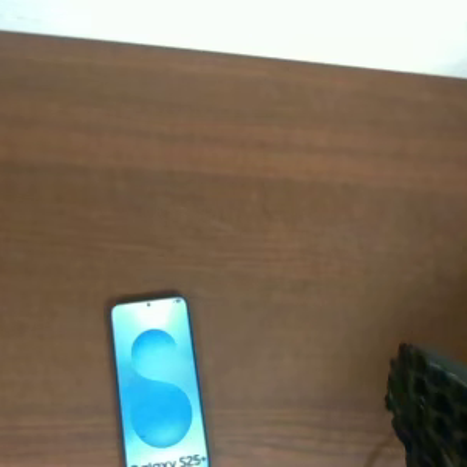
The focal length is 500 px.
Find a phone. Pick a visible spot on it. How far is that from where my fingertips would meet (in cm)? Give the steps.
Where the fingertips would meet: pixel (161, 367), depth ≈ 9.5 cm
Phone: pixel (163, 430), depth ≈ 44.8 cm
Ahead = object depth − fingertip depth = 44.8 − 9.5 = 35.3 cm
Right of the fingertips ≈ -0.2 cm
Down from the fingertips ≈ 18.2 cm
Distance = √(ahead² + right² + down²) = √(35.3² + (-0.2)² + 18.2²) = 39.7 cm
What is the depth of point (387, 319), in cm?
51.3
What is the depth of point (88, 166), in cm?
51.7
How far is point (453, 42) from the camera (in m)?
0.546
